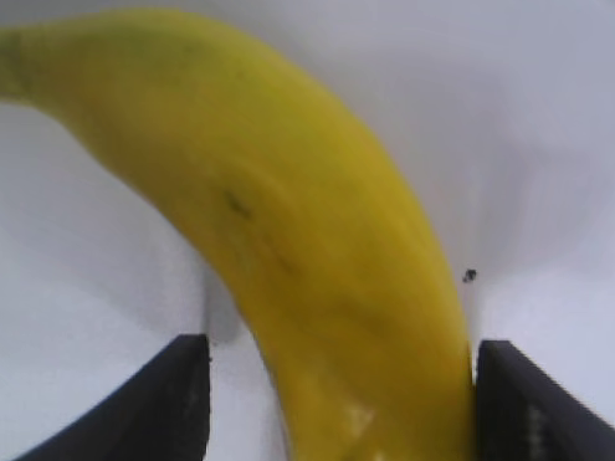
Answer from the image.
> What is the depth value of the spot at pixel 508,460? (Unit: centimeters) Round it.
About 10 centimeters.
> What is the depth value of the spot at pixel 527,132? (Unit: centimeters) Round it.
About 14 centimeters.
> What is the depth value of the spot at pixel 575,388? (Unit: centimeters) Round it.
About 15 centimeters.
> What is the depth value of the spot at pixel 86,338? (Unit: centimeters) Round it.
About 15 centimeters.
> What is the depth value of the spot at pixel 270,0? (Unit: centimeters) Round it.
About 13 centimeters.
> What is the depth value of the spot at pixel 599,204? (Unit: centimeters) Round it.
About 14 centimeters.
